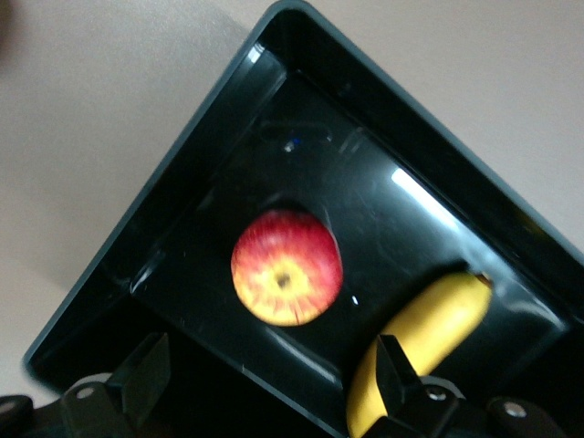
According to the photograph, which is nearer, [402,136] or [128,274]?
[402,136]

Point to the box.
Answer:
[182, 174]

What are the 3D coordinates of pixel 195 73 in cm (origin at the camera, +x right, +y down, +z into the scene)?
(-7.0, -10.6, 24.9)

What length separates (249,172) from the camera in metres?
0.264

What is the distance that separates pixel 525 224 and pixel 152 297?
268mm

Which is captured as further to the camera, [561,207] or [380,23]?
[561,207]

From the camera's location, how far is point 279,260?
0.210 m

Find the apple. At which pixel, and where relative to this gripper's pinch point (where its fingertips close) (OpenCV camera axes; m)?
(286, 266), offset (0.005, -0.036, 0.046)

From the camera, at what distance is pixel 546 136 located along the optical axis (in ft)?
0.832

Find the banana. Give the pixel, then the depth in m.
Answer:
(424, 342), 0.250 m

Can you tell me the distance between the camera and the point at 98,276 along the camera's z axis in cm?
19.6

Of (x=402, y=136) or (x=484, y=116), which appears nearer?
(x=402, y=136)

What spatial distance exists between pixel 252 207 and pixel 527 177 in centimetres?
20.7

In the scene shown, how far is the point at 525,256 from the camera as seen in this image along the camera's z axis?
0.247m

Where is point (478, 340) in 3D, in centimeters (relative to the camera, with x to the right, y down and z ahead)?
(15.4, 9.9, 29.5)

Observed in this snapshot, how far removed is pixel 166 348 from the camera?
151 millimetres

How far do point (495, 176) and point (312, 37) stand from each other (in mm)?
108

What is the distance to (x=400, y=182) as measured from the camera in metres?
0.263

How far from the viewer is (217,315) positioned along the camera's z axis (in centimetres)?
29.5

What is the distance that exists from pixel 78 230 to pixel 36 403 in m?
0.179
